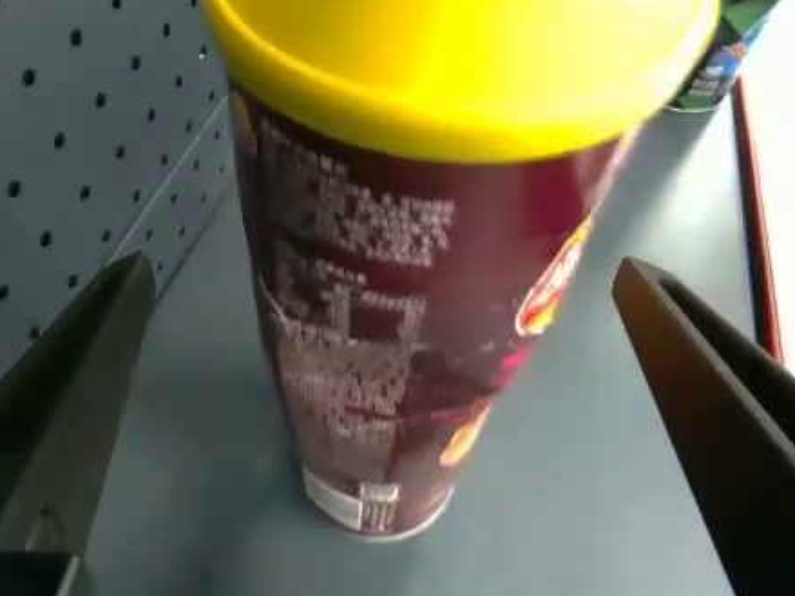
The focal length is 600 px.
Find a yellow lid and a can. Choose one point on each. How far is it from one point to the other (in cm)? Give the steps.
Yellow lid: at (471, 64), depth: about 7.1 cm
Can: at (426, 180), depth: about 7.9 cm
Gap across the image: about 1.3 cm
Depth gap = 7.9 - 7.1 = 0.8 cm
Straight-line distance = sqrt(gap across the image^2 + depth gap^2) = sqrt(1.3^2 + 0.8^2) = 1.5 cm
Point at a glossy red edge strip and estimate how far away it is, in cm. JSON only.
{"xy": [765, 303], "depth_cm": 29.8}
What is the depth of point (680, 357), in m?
0.103
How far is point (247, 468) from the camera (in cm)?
25.6
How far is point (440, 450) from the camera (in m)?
0.160
